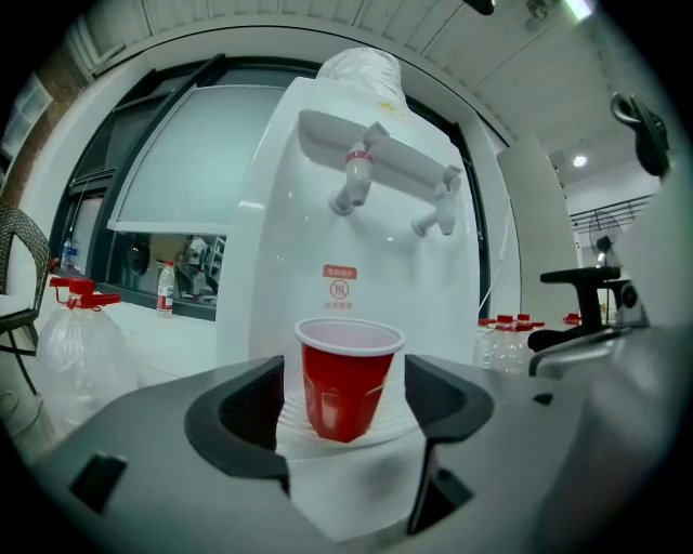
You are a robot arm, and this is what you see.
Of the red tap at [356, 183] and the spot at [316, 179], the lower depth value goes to the red tap at [356, 183].
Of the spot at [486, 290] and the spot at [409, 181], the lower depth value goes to the spot at [409, 181].
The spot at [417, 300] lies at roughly 7.4 inches from the camera.
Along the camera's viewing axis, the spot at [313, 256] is 6.0 inches out.
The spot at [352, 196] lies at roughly 4.9 inches from the camera.
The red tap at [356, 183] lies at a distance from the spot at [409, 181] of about 5.4 inches.
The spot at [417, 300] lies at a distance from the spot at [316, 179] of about 7.2 inches.
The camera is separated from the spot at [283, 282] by 5.5 inches.
